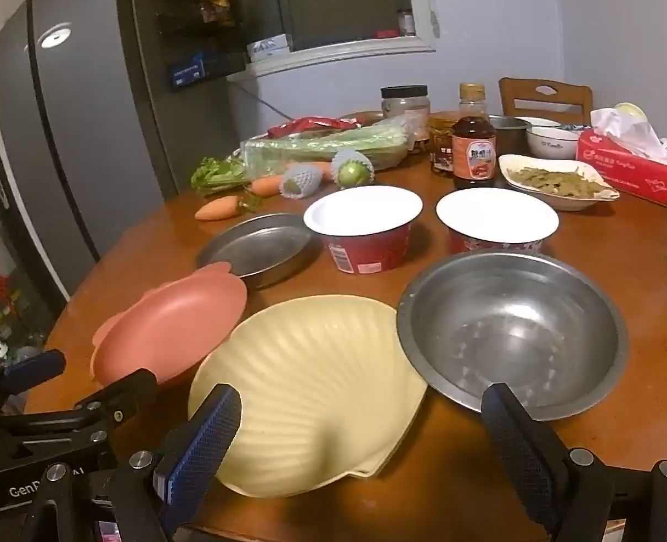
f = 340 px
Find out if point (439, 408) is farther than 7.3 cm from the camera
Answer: yes
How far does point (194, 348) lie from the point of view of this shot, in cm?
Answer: The depth is 25.0 cm.
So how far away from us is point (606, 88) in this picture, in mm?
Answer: That's 799 mm.
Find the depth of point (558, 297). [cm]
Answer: About 20.4 cm.
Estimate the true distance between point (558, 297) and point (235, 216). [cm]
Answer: About 43.8 cm, straight-line.
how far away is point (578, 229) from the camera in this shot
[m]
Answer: Looks like 0.316 m.
